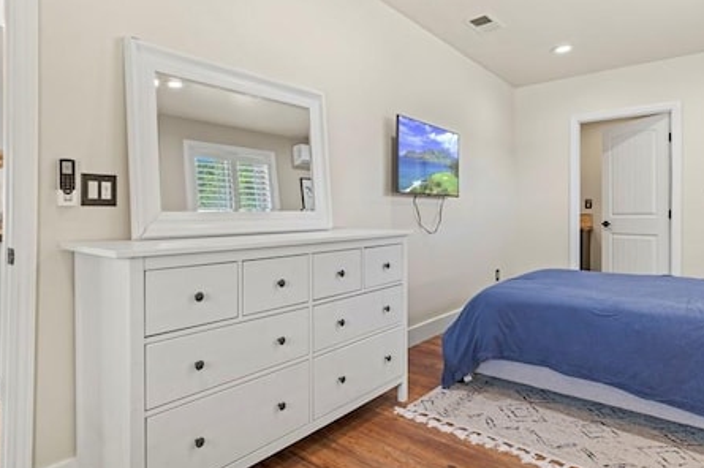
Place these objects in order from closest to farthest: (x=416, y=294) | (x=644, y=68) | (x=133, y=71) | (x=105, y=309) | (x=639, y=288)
(x=105, y=309)
(x=133, y=71)
(x=639, y=288)
(x=416, y=294)
(x=644, y=68)

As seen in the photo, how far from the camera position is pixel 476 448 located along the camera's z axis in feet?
6.53

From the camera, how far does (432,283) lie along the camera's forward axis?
3630 mm

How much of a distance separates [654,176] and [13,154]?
203 inches

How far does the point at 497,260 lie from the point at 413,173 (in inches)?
83.3

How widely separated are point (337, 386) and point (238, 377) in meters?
0.59

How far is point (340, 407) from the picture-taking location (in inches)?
80.9

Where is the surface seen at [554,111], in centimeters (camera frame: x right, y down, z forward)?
(229, -140, 486)

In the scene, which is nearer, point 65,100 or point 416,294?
point 65,100

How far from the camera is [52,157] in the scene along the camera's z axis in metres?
1.55

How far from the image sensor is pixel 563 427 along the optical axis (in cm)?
219

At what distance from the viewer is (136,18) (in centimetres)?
175

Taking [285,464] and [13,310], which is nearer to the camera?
[13,310]

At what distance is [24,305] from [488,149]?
13.6 feet

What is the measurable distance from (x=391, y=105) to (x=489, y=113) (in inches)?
73.1

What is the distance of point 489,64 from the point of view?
171 inches

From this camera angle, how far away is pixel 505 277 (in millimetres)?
5094

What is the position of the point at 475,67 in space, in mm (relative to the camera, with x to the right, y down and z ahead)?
(1242, -1692, 4289)

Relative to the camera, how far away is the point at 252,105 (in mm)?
2162

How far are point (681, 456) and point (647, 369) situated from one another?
14.5 inches

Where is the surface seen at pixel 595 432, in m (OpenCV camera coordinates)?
(1.18, 0.96, 2.14)

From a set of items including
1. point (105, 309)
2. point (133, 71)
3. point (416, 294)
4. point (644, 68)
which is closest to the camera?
point (105, 309)
